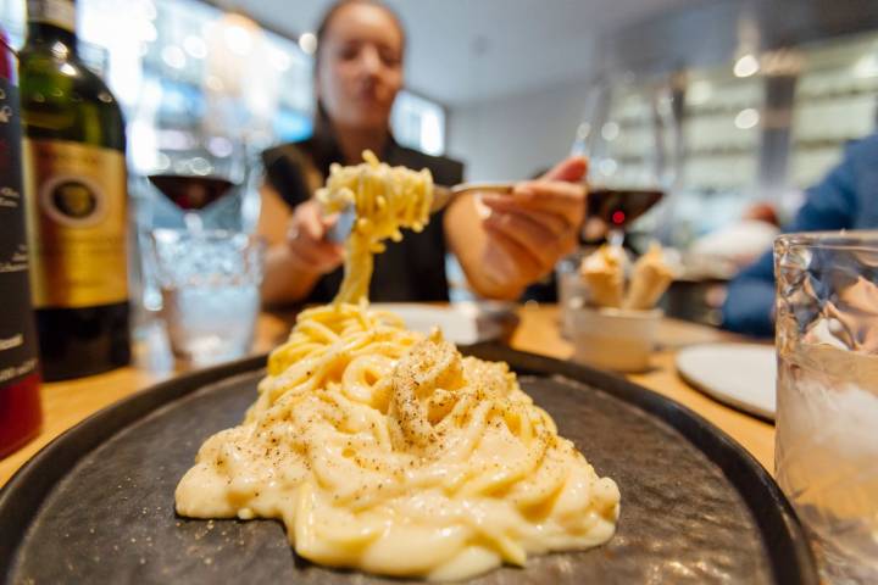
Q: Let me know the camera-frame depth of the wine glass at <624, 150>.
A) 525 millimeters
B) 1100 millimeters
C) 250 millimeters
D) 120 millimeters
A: A) 525 millimeters
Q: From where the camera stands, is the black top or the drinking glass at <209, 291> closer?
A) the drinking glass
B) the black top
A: A) the drinking glass
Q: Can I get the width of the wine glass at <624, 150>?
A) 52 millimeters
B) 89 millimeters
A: B) 89 millimeters
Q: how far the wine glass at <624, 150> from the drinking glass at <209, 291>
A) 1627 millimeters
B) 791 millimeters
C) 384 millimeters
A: C) 384 millimeters
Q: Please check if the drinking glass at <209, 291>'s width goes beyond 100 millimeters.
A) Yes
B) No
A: B) No
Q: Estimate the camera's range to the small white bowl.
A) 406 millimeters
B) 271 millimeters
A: A) 406 millimeters
